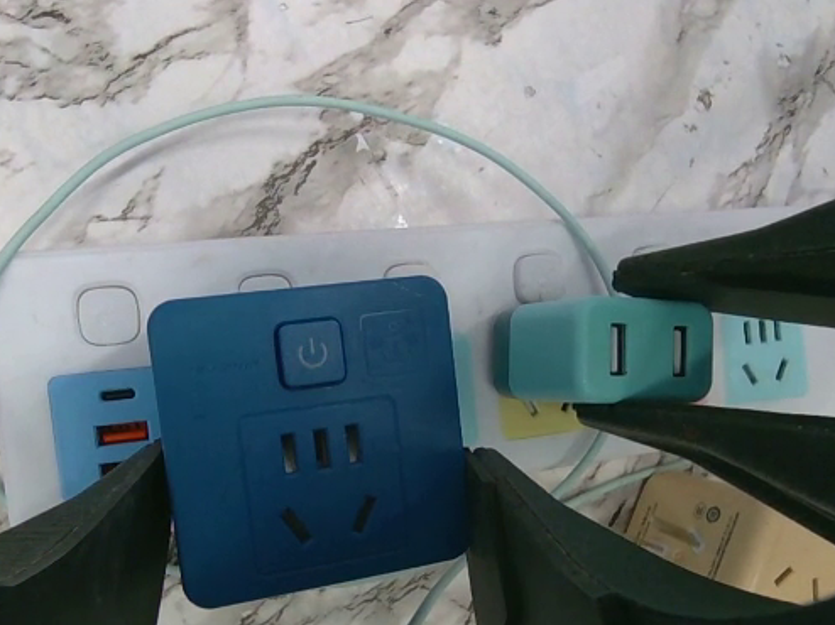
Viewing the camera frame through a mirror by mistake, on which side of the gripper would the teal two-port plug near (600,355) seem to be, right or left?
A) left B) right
A
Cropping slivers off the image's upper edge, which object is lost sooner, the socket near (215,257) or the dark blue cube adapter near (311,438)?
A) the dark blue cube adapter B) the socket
B
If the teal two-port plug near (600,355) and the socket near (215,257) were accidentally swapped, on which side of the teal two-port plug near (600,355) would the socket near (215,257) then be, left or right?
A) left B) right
B
